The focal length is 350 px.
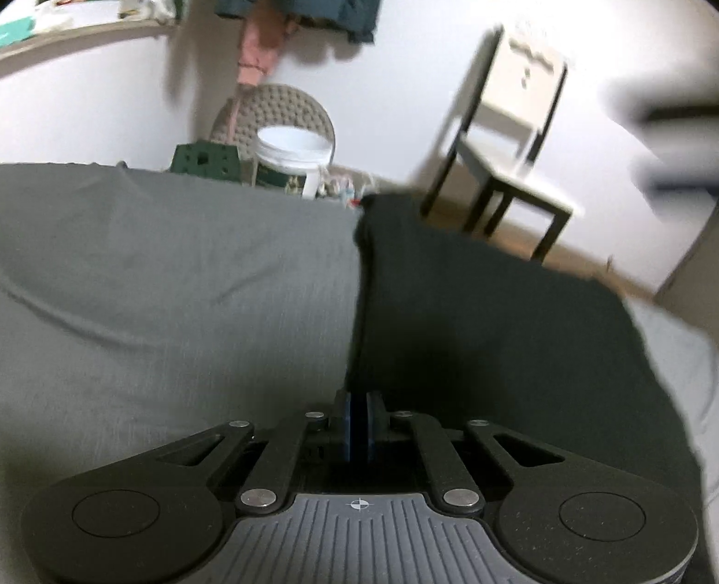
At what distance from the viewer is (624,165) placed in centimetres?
127.6

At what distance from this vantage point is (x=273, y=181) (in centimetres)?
96.7

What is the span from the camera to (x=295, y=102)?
1178 millimetres

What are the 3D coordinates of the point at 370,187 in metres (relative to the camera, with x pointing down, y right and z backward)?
(-0.408, 0.043, -1.281)

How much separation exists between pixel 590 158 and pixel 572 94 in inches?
13.71

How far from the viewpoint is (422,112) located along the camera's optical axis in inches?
48.79

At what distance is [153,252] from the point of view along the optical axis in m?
0.177

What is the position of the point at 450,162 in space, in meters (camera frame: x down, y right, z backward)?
(-0.504, 0.351, -1.218)

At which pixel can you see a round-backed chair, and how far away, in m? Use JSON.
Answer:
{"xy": [277, 110], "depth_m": 1.186}

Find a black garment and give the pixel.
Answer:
(498, 328)

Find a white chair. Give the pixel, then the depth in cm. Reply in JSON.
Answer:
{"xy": [512, 148], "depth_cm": 127.6}

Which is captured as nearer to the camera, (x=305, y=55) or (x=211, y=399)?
(x=211, y=399)

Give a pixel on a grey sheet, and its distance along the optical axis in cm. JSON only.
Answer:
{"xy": [166, 290], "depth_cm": 16.6}

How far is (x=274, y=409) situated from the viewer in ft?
0.481

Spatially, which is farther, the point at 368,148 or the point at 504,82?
the point at 368,148

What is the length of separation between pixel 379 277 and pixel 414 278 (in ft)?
0.081

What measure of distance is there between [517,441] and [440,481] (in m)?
0.032

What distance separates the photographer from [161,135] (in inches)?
35.17

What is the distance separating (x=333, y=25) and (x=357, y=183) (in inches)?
24.79

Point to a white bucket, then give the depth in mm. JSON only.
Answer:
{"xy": [295, 154], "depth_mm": 918}

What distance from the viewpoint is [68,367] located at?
0.109 meters

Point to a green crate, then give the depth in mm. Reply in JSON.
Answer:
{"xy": [204, 163], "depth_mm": 804}

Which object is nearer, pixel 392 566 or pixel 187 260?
pixel 392 566
